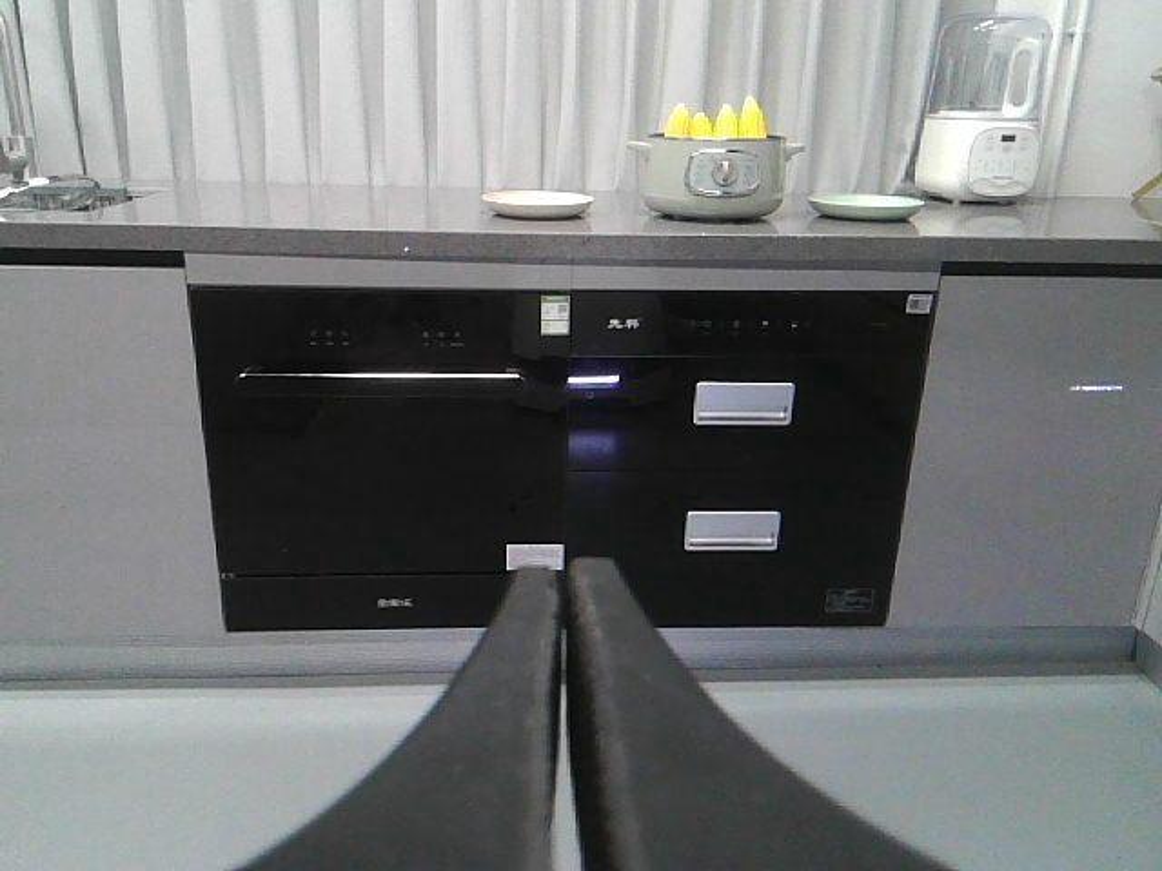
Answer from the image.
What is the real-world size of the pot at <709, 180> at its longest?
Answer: Maybe 0.23 m.
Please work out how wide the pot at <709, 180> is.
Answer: Approximately 0.12 m.
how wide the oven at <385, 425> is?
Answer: I'd estimate 0.57 m.
